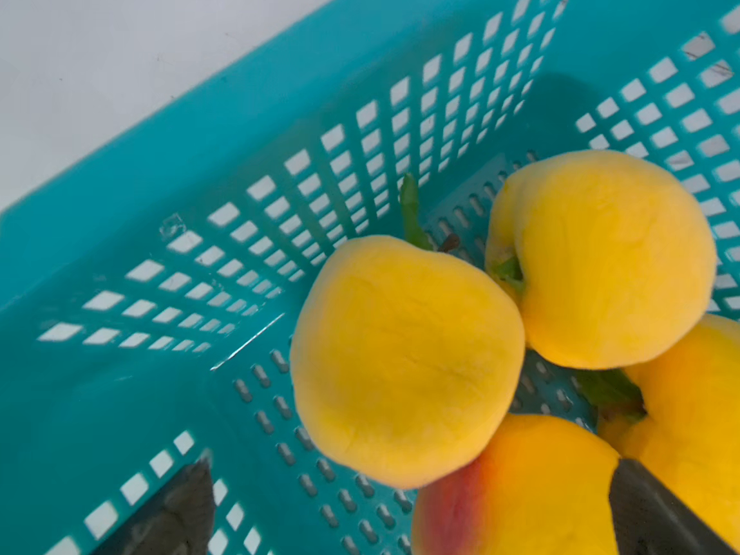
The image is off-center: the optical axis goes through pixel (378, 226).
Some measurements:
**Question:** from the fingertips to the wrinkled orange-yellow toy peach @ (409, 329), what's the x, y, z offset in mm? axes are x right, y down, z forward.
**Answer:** 2, -26, 21

